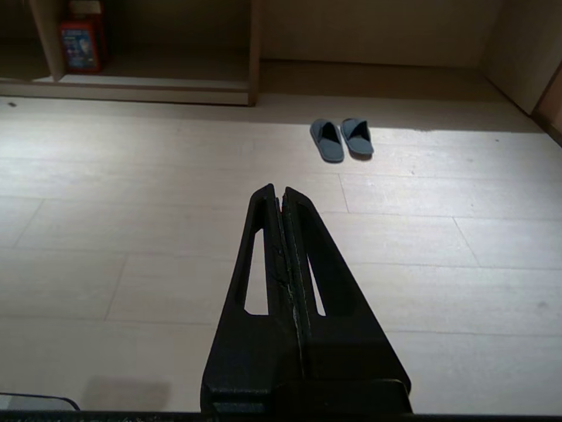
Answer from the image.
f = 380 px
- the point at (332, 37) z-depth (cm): 194
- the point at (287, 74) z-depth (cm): 187
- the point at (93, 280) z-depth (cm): 87
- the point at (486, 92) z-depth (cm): 185
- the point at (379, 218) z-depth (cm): 114
